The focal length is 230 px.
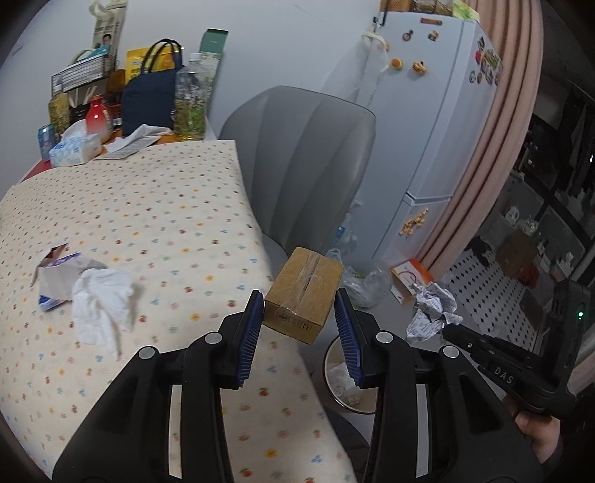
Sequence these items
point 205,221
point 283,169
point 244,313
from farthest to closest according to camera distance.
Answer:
point 283,169, point 205,221, point 244,313

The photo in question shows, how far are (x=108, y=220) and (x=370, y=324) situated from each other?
337 mm

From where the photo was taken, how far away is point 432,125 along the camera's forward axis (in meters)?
0.69

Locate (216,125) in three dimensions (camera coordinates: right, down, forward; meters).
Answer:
(-0.352, -0.489, 0.863)

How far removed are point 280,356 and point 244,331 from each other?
0.374 ft

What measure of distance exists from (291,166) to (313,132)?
0.382 ft

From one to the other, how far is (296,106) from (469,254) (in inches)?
82.89

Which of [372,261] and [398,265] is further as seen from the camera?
[398,265]

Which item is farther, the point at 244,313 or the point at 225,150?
the point at 225,150

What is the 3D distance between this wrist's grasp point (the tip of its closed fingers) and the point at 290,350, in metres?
0.08

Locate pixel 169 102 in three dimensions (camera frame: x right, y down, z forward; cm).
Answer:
(-33.8, -35.9, 45.8)

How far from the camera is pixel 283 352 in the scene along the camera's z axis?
180mm

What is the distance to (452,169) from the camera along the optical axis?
864 mm

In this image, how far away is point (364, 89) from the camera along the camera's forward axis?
88.8 centimetres

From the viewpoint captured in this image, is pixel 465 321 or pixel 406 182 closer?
pixel 406 182

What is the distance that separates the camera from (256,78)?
0.79 m

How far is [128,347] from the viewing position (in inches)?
5.52

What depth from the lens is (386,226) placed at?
1.03 metres

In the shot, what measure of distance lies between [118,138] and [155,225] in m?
0.45

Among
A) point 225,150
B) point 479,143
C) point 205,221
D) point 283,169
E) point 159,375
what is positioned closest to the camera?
point 159,375

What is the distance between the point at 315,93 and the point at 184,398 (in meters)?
0.72

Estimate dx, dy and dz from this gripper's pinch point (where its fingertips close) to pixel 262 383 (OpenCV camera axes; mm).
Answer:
(-28, 81, 23)

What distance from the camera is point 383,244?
1.06m

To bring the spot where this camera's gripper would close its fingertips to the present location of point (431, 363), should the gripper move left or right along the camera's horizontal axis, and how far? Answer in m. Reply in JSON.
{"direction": "right", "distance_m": 0.049}

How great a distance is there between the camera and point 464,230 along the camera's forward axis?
1027mm

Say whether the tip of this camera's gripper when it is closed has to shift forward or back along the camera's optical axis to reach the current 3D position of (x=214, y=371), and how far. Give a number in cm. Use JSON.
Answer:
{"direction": "back", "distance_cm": 6.9}

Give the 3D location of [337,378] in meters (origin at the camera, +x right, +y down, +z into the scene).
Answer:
(0.128, 0.453, 0.627)
